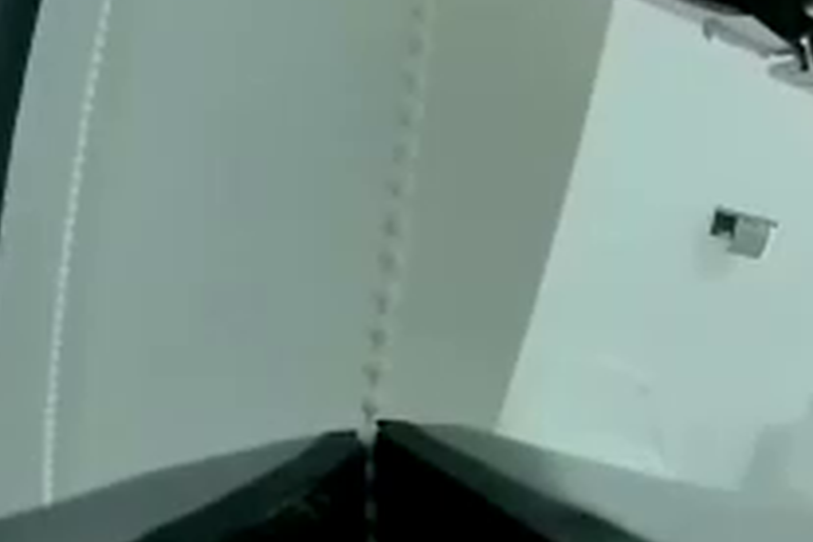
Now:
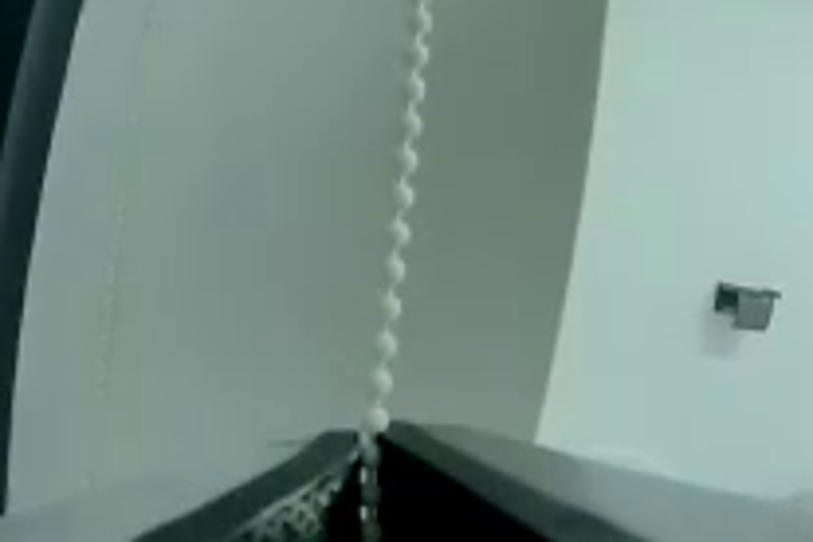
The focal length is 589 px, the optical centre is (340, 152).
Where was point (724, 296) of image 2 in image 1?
[721, 220]
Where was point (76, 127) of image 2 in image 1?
out of view
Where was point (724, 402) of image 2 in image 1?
[713, 324]
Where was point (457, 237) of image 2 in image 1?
out of view
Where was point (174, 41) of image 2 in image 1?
out of view
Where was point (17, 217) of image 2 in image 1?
out of view
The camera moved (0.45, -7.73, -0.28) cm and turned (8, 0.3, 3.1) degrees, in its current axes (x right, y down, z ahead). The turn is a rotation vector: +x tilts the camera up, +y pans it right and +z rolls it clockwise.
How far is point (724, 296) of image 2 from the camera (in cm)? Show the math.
Same point in image 1: (721, 220)
Lens distortion: too large to triangulate
Depth by eye ≈ 161.0 cm
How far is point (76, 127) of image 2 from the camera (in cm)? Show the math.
Same point in image 1: out of view, so can't triangulate
Depth by eye ≈ 24.7 cm
